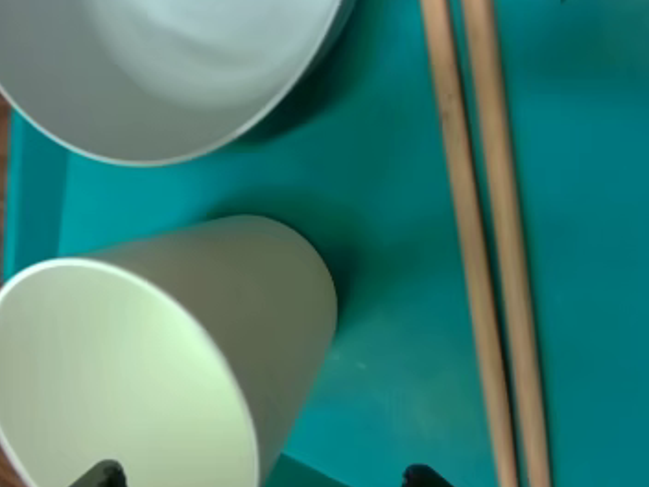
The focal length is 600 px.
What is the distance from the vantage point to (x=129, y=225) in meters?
0.22

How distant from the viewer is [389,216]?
18.5cm

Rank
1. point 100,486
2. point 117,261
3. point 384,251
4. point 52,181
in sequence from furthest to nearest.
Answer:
1. point 52,181
2. point 384,251
3. point 117,261
4. point 100,486

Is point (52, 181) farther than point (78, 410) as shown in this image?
Yes

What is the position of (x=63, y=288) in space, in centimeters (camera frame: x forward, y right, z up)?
(14.3, -6.5, -1.1)

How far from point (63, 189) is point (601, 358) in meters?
0.19

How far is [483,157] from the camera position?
6.72 inches

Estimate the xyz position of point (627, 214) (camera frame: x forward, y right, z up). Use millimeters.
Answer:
(166, 79, 7)

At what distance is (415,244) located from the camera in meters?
0.18

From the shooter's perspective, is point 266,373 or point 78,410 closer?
point 266,373

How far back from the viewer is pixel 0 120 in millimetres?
228

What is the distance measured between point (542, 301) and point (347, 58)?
0.294ft

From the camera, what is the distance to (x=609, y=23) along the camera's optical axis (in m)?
0.16

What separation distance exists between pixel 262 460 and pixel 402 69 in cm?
11.2

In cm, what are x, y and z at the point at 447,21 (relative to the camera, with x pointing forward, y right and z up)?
(16.2, 3.1, 5.7)

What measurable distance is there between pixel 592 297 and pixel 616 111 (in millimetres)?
50

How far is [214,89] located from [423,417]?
125 mm

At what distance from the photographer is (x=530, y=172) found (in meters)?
0.17

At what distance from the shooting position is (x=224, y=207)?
8.00 inches

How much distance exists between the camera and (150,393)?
17.6 centimetres

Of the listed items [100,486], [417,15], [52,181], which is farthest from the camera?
[52,181]

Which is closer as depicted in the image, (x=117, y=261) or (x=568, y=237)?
(x=117, y=261)

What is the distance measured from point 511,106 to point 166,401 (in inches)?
5.11
